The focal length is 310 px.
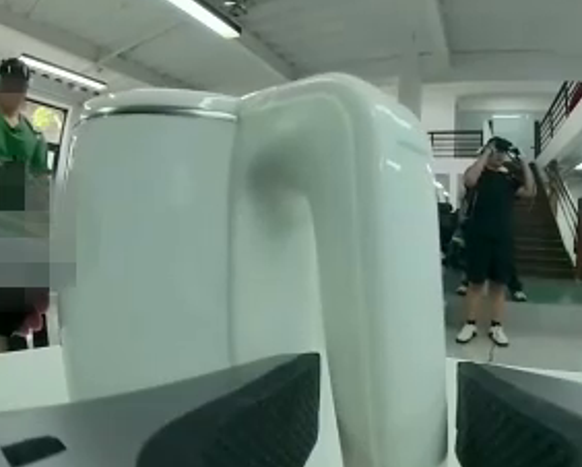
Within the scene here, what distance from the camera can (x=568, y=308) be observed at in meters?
2.053

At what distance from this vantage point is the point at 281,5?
90.00 inches

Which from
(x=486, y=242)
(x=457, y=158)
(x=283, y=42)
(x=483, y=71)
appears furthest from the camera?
(x=457, y=158)

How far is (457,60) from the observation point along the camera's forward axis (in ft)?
8.062

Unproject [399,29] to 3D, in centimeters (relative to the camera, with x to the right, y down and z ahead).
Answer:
(85.6, -181.9, 230.9)

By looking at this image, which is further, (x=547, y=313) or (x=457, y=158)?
(x=457, y=158)

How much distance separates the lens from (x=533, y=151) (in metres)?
3.878

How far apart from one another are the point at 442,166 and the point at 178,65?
4.212m

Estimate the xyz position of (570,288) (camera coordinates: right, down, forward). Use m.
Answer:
(3.318, 0.751, 2.740)

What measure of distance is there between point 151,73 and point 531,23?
14.019 ft

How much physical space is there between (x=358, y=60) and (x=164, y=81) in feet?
8.459

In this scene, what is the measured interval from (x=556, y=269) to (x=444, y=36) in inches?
144.36

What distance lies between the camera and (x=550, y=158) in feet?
11.891

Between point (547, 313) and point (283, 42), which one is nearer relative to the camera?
point (547, 313)

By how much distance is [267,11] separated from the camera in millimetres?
2398

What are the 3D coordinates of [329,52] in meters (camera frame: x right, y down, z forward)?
(0.304, -1.856, 2.920)

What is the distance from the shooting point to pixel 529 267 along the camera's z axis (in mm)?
3572

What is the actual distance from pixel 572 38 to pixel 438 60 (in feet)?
4.302

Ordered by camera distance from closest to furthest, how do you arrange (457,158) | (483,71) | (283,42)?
(483,71) < (283,42) < (457,158)

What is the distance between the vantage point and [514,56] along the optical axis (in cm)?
213.1

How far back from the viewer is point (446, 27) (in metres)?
2.110

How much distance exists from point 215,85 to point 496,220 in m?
3.884
